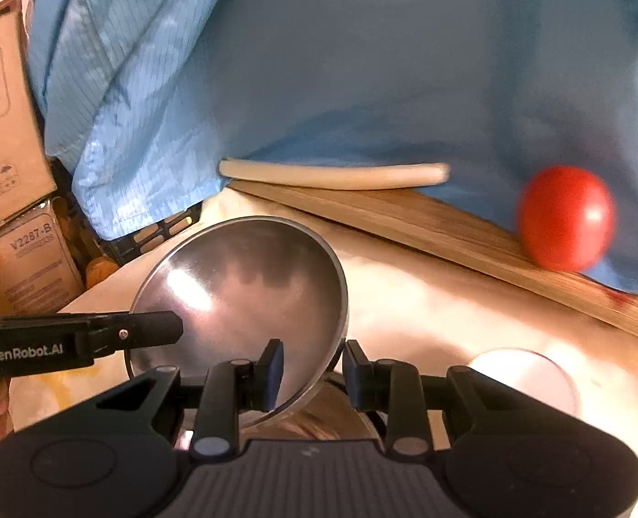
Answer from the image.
Input: What's the range from the camera to pixel 289,3, in inches?
Output: From where the picture was taken, pixel 289,3 is about 9.5 inches away.
Input: Estimate the true distance between pixel 284,93 and pixel 592,183. In inches, please.
Output: Measured in 3D, the distance from pixel 284,93 to pixel 592,183 is 10.9 inches.
Input: How far away from the viewer does pixel 592,183 sit, in inches?
Output: From the lens, pixel 592,183 is about 6.4 inches away.
Input: Find the distance between pixel 141,166 and the camera. In inches, please.
Output: From the viewpoint of this photo, pixel 141,166 is 12.8 inches away.
Input: What is the distance between the camera and pixel 474,60, in inches?
Output: Along the camera's viewing axis, pixel 474,60 is 8.2 inches out.
Input: Compute the depth difference, pixel 175,155 minus pixel 456,339. In inches, please.
Output: Pixel 175,155 is more remote from the camera than pixel 456,339 by 3.7 inches.
